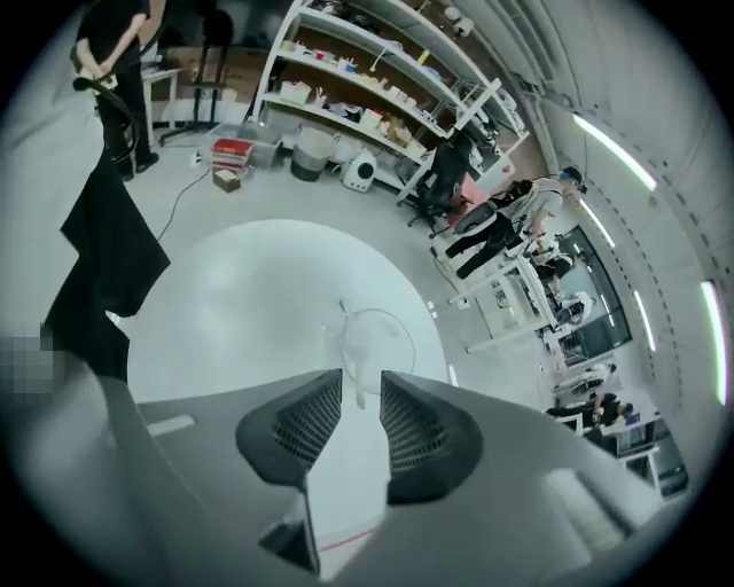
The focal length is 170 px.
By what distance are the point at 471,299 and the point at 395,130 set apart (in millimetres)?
2146

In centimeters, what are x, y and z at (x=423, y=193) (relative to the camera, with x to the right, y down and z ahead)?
(66.4, -109.4, 177.2)

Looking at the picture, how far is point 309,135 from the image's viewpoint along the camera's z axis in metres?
1.254

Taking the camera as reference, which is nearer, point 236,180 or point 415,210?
point 236,180

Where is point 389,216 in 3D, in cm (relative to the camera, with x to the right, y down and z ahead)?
(28.1, -85.5, 192.4)

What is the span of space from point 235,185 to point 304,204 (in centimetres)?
59.4

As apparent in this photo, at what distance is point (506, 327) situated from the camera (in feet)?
7.094

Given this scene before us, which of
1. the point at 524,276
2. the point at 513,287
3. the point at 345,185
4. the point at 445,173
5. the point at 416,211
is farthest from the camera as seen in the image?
the point at 416,211

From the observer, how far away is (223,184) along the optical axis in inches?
38.86

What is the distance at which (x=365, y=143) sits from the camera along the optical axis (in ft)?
6.774

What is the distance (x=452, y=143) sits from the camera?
128.0 centimetres

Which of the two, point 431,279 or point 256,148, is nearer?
point 256,148

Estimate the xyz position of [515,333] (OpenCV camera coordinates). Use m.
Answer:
(1.191, 0.347, 1.103)

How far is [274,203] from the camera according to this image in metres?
1.229

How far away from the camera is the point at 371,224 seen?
1673 millimetres

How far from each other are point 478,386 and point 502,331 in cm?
116.3

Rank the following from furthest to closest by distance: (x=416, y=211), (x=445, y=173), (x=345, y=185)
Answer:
1. (x=416, y=211)
2. (x=345, y=185)
3. (x=445, y=173)

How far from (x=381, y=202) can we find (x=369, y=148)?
100.2 centimetres

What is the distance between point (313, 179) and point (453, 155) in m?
1.409

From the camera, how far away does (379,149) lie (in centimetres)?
216.1

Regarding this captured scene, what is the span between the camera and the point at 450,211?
184.7 cm

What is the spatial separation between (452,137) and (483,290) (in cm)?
202.1

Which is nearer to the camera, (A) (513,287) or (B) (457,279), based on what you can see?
(A) (513,287)
